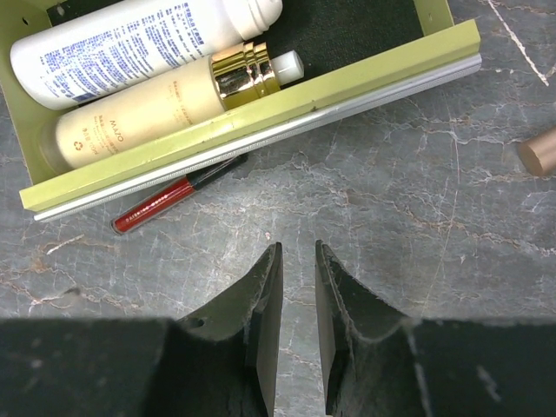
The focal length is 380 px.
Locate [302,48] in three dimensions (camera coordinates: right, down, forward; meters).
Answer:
(0.015, -0.097, 0.227)

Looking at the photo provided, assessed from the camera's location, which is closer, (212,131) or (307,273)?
(212,131)

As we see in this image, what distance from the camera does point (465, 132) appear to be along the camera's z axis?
21.4 centimetres

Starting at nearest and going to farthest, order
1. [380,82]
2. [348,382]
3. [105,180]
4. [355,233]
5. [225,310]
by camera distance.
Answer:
[348,382], [225,310], [380,82], [105,180], [355,233]

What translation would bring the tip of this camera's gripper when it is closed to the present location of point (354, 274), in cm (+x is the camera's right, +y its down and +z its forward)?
(3.9, 2.3, 8.0)

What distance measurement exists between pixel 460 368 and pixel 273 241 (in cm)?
21.4

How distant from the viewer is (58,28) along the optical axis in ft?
0.716

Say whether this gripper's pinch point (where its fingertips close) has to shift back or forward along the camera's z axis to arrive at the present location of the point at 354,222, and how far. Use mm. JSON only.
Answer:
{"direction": "forward", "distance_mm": 80}

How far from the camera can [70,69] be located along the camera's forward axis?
218 millimetres

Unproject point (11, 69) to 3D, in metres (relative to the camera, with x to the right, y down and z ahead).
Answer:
(-0.153, -0.080, 0.225)

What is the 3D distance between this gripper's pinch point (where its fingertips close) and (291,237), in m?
0.091

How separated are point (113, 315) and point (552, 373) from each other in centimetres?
28.6

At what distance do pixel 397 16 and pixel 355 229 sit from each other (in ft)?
0.421

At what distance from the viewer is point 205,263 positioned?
0.836 ft

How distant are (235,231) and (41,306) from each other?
6.45 inches

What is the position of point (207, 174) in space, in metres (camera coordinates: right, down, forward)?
(-0.045, -0.022, 0.244)

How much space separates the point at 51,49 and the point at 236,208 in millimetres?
137

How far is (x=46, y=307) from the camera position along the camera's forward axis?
0.944ft

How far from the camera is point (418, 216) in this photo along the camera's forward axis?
0.220 meters

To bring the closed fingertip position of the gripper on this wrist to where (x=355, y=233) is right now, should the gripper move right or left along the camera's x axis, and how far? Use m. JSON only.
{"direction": "right", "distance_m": 0.040}

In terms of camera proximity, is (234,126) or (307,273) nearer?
(234,126)

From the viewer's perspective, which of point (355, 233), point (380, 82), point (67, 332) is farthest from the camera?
point (355, 233)

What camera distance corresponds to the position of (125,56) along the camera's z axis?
0.695ft

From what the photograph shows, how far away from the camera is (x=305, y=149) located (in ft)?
0.785

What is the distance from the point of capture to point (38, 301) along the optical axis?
290 mm

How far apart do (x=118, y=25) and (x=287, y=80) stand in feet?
0.313

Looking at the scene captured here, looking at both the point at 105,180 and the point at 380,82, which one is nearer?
the point at 380,82
